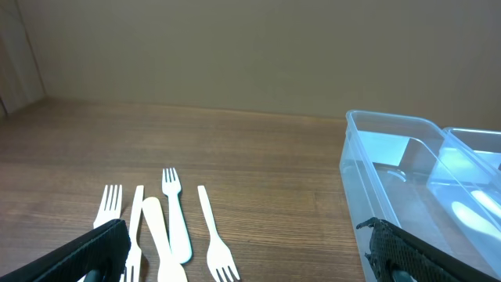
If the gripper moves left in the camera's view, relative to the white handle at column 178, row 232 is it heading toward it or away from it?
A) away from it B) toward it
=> B)
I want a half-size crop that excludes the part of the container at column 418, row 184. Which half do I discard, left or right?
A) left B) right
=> B)
